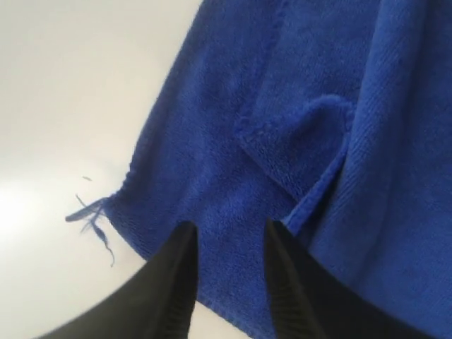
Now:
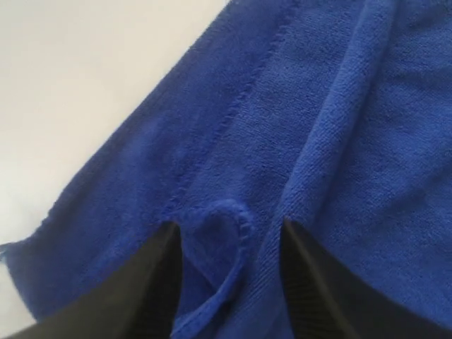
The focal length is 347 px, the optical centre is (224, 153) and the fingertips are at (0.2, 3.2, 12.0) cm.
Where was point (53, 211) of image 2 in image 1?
[133, 164]
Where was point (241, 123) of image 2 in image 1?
[289, 32]
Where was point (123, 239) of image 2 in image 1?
[201, 178]
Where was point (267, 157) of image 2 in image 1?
[327, 62]
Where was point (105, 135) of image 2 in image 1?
[158, 87]
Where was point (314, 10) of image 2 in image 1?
out of view
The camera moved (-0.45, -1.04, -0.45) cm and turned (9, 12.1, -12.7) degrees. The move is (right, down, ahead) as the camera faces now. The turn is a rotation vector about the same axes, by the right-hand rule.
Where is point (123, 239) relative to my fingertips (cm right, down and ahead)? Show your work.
Match in image 1: (201, 178)
Lens distortion: small
With the camera's turn undone = (201, 178) rotated by (-9, -12.1, 12.7) degrees = (113, 221)
Shift in y = 221 - 239 = -18 px
Pixels from centre = 221 - 153 = 68 px
Depth = (focal length * move down - pixels from centre * move ahead) / shift = (347 * (-1.04) - 68 * (-0.45)) / (-18) = (-360.88 - (-30.6)) / (-18) = -330.28 / (-18) = 18.3 cm
Right of the camera = (x - centre x) * depth / focal length = (123 - 224) * 18.3 / 347 = -5.3 cm
Down from the camera = (y - centre y) * depth / focal length = (239 - 153) * 18.3 / 347 = 4.5 cm
From the fingertips = (right, down, depth) - fingertips = (-5.3, 4.5, 18.3) - (0.2, 3.2, 12.0) = (-5.5, 1.3, 6.3) cm
Between the fingers? no
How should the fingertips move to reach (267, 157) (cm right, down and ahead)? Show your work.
Match in image 1: (327, 62)
Lens distortion: small
With the camera's turn undone = (327, 62) rotated by (-9, -12.1, 12.7) degrees = (260, 136)
Shift in y = 136 - 157 = -21 px
Pixels from centre = 136 - 153 = -17 px
Depth = (focal length * move down - pixels from centre * move ahead) / shift = (347 * (-1.04) - (-17) * (-0.45)) / (-21) = (-360.88 - 7.65) / (-21) = -368.53 / (-21) = 17.5 cm
Right of the camera = (x - centre x) * depth / focal length = (267 - 224) * 17.5 / 347 = 2.2 cm
Down from the camera = (y - centre y) * depth / focal length = (157 - 153) * 17.5 / 347 = 0.2 cm
From the fingertips = (right, down, depth) - fingertips = (2.2, 0.2, 17.5) - (0.2, 3.2, 12.0) = (2.0, -3.0, 5.5) cm
Between the fingers? no
